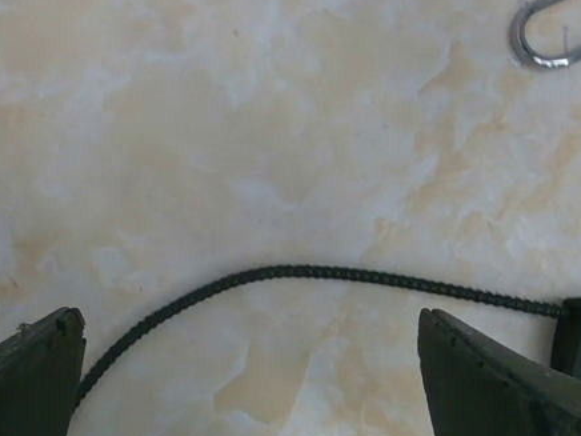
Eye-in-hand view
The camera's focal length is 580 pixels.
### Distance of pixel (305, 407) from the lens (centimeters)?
about 22.7 centimeters

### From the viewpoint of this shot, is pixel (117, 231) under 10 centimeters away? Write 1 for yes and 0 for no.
0

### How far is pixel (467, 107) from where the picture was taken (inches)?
about 9.6 inches

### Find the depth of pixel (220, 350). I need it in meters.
about 0.228 meters

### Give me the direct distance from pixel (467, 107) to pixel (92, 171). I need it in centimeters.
about 15.6 centimeters

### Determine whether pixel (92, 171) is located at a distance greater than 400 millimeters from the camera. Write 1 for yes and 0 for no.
0

